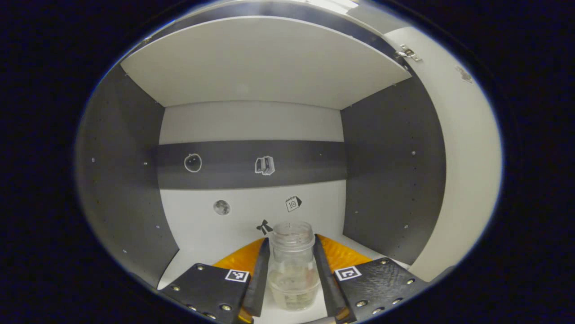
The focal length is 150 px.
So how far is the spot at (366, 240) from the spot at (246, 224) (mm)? ~323 mm
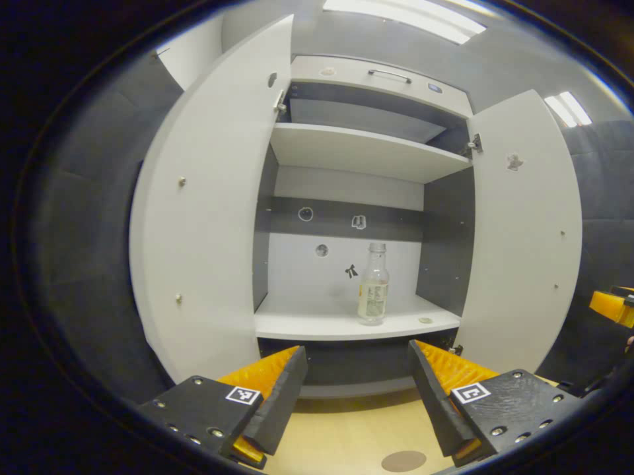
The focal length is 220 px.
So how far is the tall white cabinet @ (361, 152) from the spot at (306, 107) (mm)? ~244 mm
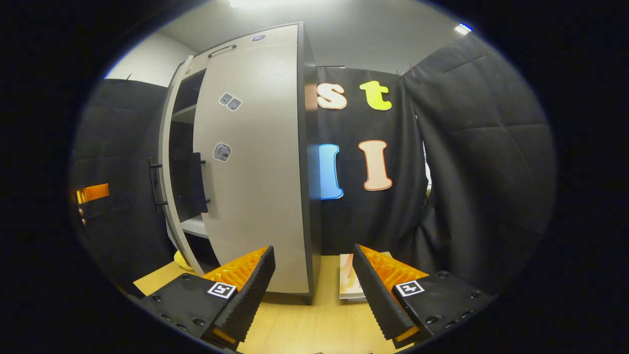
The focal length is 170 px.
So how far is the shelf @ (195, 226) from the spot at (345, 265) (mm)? ~597 mm
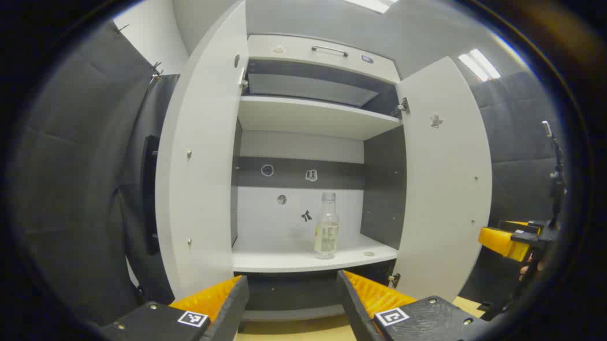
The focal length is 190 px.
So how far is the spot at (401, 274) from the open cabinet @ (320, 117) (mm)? ~601 mm
